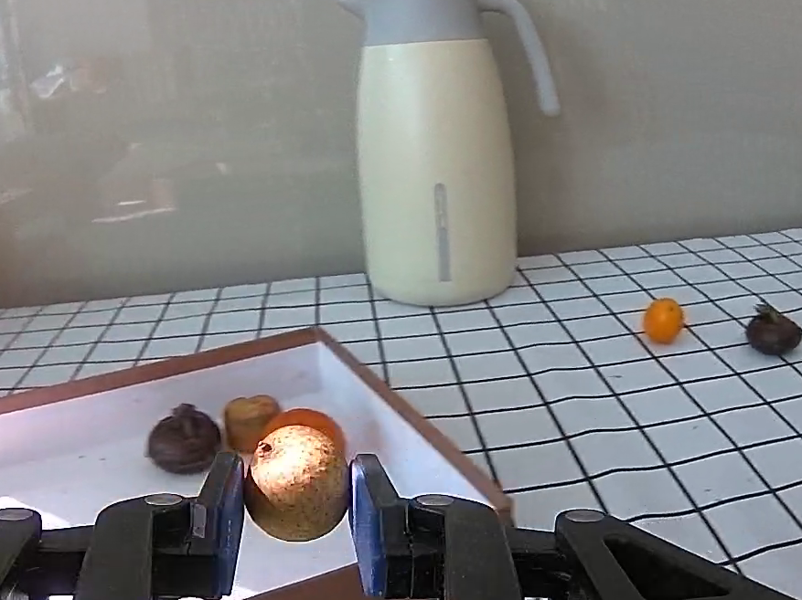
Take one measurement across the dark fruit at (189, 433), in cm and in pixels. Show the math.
True size ≈ 3.8 cm
Edge pixels: (166, 470), (203, 413)
Size in pixels = √((203 - 166)² + (470 - 413)²) = 68 px
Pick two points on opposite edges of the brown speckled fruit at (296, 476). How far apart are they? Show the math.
True size ≈ 2.5 cm
Edge pixels: (296, 426), (296, 541)
Size in pixels = 541 - 426 = 115 px
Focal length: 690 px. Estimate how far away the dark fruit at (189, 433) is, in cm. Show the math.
Distance from the camera = focal length × true size / size in pixels = 690 × 3.8 / 68 = 38.6 cm
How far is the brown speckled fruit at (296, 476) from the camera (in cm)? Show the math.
Distance from the camera = focal length × true size / size in pixels = 690 × 2.5 / 115 = 15.0 cm
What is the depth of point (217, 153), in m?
0.667
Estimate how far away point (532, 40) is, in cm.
50.7
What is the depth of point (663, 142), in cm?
63.6
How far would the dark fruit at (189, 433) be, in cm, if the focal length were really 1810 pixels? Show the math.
Distance from the camera = focal length × true size / size in pixels = 1810 × 3.8 / 68 = 101.1 cm
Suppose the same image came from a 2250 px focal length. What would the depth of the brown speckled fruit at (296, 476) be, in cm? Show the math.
Distance from the camera = focal length × true size / size in pixels = 2250 × 2.5 / 115 = 48.9 cm
